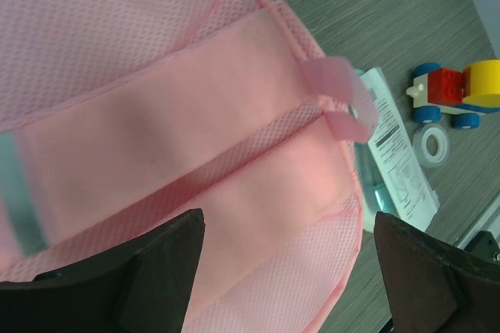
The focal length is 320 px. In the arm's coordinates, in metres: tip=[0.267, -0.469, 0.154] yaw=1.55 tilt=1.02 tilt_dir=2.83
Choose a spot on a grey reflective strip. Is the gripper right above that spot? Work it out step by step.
Grey reflective strip: pixel (4, 160)
Going straight down, the gripper lands at: (249, 216)
Error right in the picture: about -0.119 m
Error up in the picture: about 0.027 m
Picture right, in the arm's axes = (cos(yaw), sin(yaw)) = (cos(1.55), sin(1.55)) = (0.021, 1.000)
Picture up, in the arm's axes = (-sin(yaw), cos(yaw)) = (-1.000, 0.021)
Move = error right * picture right + error up * picture up = -0.119 * (0.021, 1.000) + 0.027 * (-1.000, 0.021) = (-0.029, -0.118) m
New position = tip + move = (0.267, -0.469) + (-0.029, -0.118) = (0.238, -0.587) m
Length of the move = sqrt((-0.029)^2 + (-0.118)^2) = 0.122 m
Lined up (within 0.02 m)? 0.122 >= 0.02, so no
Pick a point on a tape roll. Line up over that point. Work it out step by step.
Tape roll: pixel (431, 160)
Going straight down, the gripper lands at: (249, 216)
Error right in the picture: about 0.234 m
Error up in the picture: about 0.060 m
Picture right, in the arm's axes = (cos(yaw), sin(yaw)) = (cos(1.55), sin(1.55)) = (0.021, 1.000)
Picture up, in the arm's axes = (-sin(yaw), cos(yaw)) = (-1.000, 0.021)
Move = error right * picture right + error up * picture up = 0.234 * (0.021, 1.000) + 0.060 * (-1.000, 0.021) = (-0.055, 0.235) m
New position = tip + move = (0.267, -0.469) + (-0.055, 0.235) = (0.212, -0.234) m
Length of the move = sqrt((-0.055)^2 + 0.235^2) = 0.241 m
Lined up already (within 0.02 m)? 0.241 >= 0.02, so no
